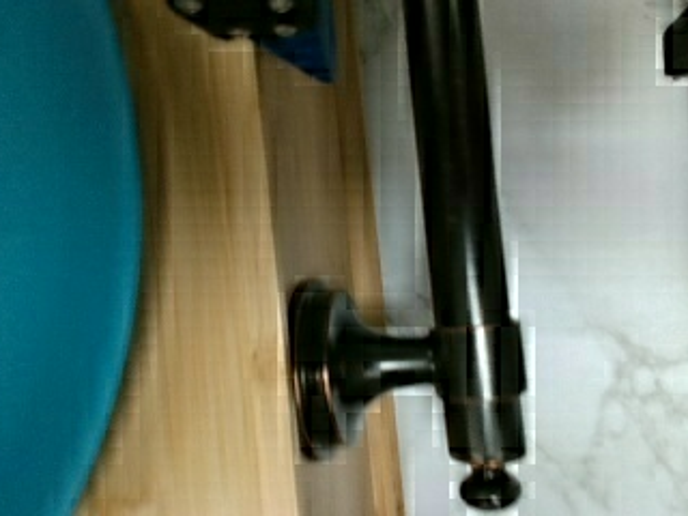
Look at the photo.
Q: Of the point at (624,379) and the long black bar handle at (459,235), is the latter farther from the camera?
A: no
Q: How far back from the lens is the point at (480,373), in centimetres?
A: The camera sees the point at (480,373) at a depth of 17.6 centimetres.
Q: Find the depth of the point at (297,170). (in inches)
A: The camera is separated from the point at (297,170) by 7.8 inches.
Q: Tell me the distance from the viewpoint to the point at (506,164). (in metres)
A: The point at (506,164) is at a depth of 0.265 metres.
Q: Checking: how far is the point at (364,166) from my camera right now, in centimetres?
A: Relative to the camera, the point at (364,166) sits at a depth of 26.8 centimetres.
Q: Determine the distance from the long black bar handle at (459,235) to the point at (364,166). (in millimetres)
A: From the long black bar handle at (459,235) to the point at (364,166) it is 96 millimetres.
